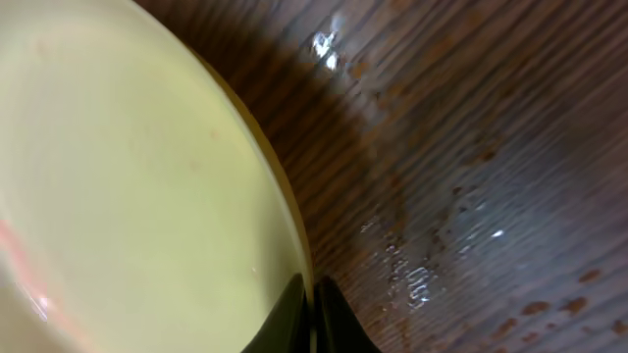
How much farther off is point 363,187 than point 445,56?
2.3 centimetres
For this image, determine the depth of point 407,76.
12.4 centimetres
Estimate the extra distance from the camera to point 438,320 compared with point 412,166.
2.3 centimetres
How far would I have to move to get from point 438,320 to point 407,76 in a straight line?
11.8 centimetres
